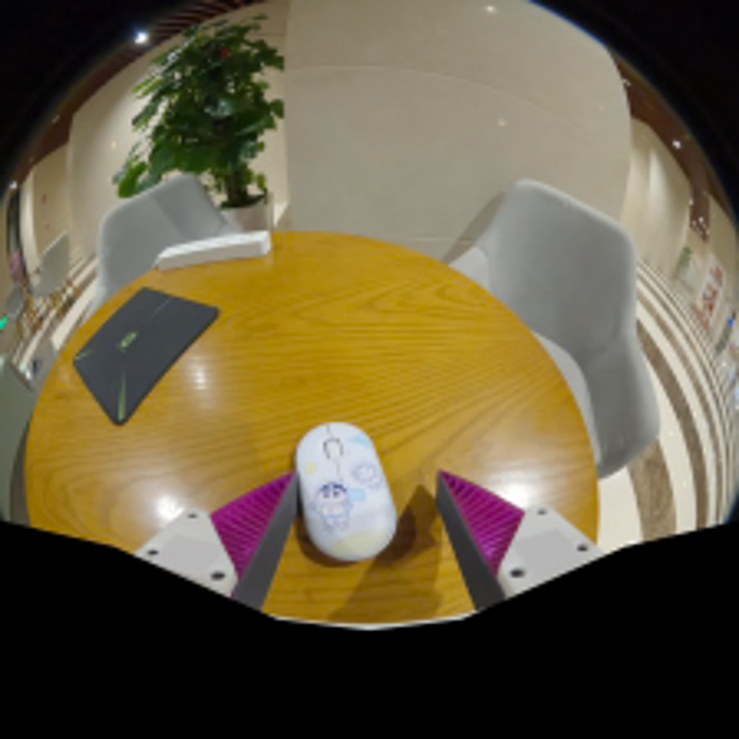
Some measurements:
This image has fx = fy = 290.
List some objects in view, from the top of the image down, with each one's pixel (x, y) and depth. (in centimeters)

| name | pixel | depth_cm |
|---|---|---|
| white rectangular box | [239, 245] | 41.2 |
| gray chair | [559, 262] | 71.6 |

